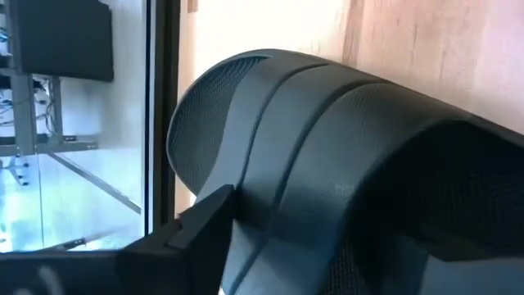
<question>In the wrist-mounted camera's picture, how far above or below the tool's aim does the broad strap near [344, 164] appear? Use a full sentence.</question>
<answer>According to the wrist camera, the broad strap near [344, 164] sits relative to the claw's center line at 0.025 m up.</answer>
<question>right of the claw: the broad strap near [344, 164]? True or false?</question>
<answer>true</answer>
